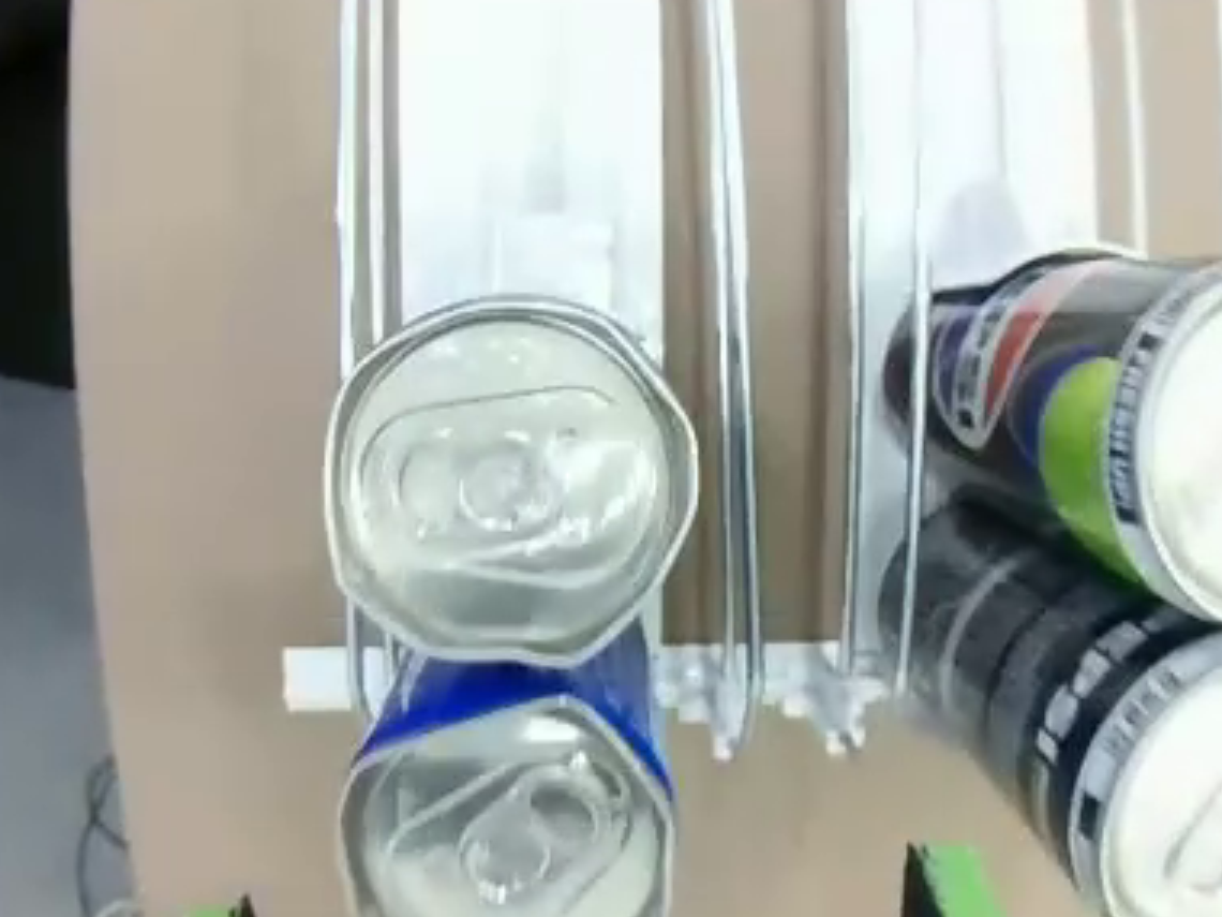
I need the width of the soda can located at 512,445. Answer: Side to side, the width of the soda can located at 512,445 is about 5.0 centimetres.
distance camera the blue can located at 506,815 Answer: In this image, the depth of the blue can located at 506,815 is roughly 16.3 centimetres.
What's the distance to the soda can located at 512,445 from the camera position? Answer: The estimated depth of the soda can located at 512,445 from the camera is 15.3 centimetres.
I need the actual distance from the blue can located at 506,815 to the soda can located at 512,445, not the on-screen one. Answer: Measured point to point, the blue can located at 506,815 and the soda can located at 512,445 are 5.2 centimetres apart.
